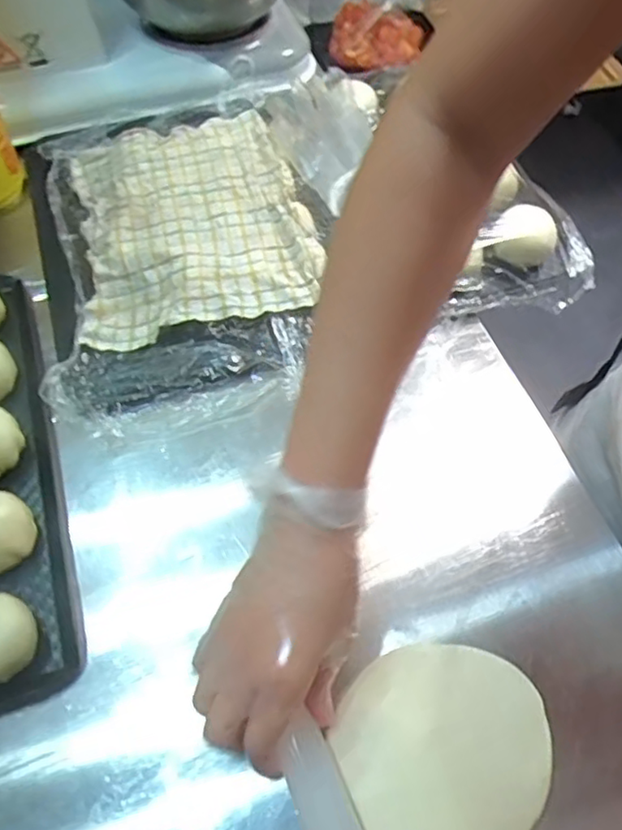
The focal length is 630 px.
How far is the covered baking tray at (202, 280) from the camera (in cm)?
56.3
